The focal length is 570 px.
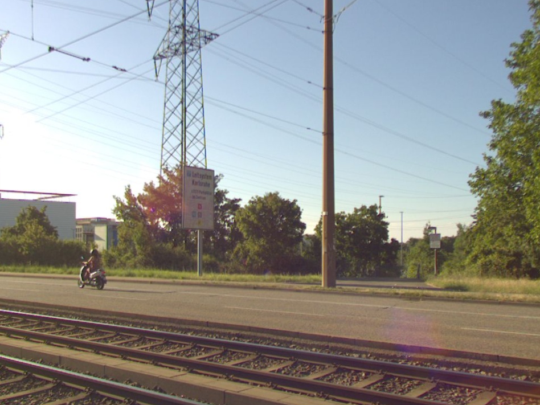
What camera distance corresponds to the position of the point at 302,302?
54.6ft

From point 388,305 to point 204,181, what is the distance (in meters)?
16.2

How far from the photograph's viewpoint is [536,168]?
29851 mm

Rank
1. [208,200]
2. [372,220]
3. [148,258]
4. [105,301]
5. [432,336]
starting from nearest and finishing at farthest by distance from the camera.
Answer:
1. [432,336]
2. [105,301]
3. [208,200]
4. [148,258]
5. [372,220]

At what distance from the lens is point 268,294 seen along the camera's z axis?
64.5 feet

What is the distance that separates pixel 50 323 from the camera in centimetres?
1174

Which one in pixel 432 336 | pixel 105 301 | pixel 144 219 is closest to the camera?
pixel 432 336

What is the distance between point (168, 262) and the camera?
128ft

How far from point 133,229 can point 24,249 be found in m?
8.72

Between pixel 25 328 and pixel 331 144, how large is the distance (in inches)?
543

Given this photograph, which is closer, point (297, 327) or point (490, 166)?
point (297, 327)

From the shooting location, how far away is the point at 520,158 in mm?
35395

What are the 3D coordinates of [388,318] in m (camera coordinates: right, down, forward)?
(2.57, 2.50, 12.74)

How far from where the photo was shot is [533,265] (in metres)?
33.0

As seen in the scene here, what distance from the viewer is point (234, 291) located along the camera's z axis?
69.5 ft

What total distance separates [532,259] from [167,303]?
25.2 metres

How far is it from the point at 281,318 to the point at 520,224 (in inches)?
1054

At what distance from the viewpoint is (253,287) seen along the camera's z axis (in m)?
22.4

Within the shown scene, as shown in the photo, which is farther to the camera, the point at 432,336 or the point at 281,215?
the point at 281,215

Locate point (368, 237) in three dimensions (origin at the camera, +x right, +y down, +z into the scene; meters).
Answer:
(9.32, 3.28, 55.71)

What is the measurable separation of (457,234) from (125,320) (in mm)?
50123

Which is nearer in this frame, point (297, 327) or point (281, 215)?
point (297, 327)

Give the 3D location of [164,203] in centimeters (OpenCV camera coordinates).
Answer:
(-826, 11, 4351)
